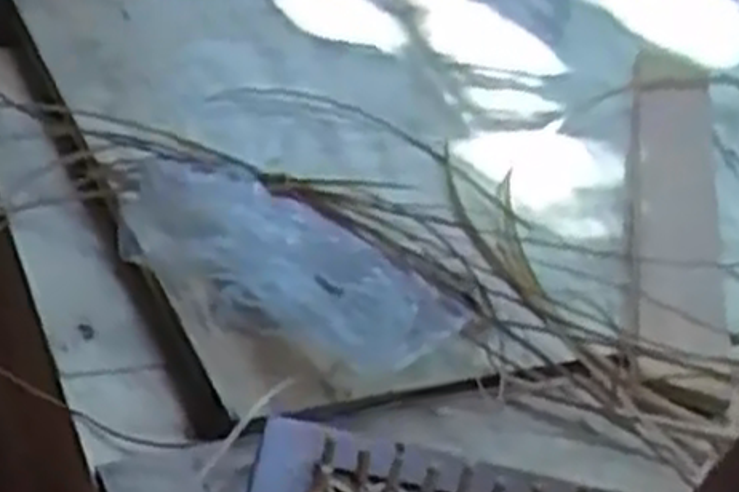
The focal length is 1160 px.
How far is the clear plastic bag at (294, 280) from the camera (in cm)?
59.7
